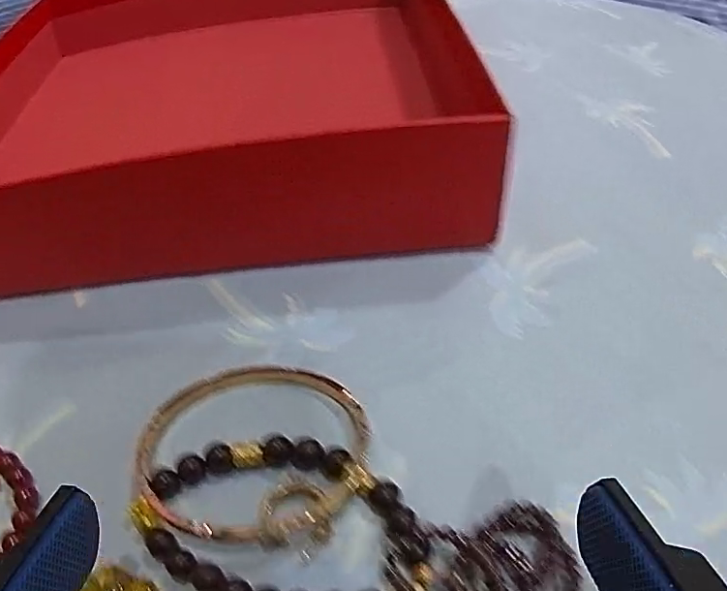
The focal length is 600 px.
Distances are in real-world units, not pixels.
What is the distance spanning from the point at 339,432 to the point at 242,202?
7.3cm

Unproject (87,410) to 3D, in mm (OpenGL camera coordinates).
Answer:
(-83, -34, -164)

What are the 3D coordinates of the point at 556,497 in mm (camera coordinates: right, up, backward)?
(49, -50, -140)

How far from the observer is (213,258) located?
0.191 m

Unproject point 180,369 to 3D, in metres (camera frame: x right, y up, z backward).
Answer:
(-0.054, -0.022, -0.172)

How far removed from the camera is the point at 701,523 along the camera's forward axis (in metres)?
0.130

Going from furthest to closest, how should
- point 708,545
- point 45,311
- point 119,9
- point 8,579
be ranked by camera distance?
point 119,9, point 45,311, point 708,545, point 8,579

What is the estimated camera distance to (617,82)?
0.280 metres

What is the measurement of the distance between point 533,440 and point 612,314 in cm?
5.4

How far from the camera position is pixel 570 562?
12.4 cm

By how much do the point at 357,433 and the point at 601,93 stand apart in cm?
21.7

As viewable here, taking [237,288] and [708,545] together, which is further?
[237,288]

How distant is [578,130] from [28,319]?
23.6 centimetres

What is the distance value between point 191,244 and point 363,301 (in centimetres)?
5.8

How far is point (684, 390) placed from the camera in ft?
0.516

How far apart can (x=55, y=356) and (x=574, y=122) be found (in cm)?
23.2

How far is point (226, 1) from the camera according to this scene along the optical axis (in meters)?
0.342

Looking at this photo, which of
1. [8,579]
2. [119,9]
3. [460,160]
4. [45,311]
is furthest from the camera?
[119,9]

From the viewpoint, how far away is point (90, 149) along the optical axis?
0.860ft

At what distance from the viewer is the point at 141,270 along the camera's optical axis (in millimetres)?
192

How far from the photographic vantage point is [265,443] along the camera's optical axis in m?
0.150

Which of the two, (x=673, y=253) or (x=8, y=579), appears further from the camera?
(x=673, y=253)

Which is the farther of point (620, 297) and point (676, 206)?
point (676, 206)
